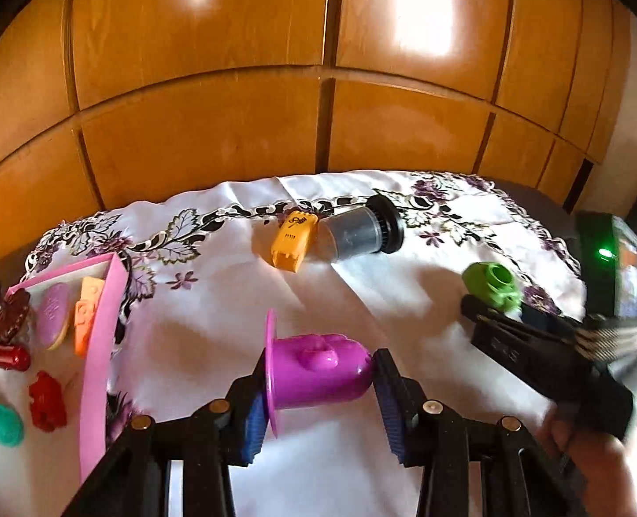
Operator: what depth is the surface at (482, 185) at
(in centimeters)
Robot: 43.6 centimeters
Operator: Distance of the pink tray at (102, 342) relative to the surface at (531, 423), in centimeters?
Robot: 32.1 centimeters
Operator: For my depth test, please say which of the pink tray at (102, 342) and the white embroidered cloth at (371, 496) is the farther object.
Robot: the pink tray
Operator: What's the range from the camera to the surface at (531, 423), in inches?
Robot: 5.0 inches
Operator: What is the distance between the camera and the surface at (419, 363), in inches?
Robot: 6.7 inches
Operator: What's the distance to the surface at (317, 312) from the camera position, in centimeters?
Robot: 19.7 centimeters
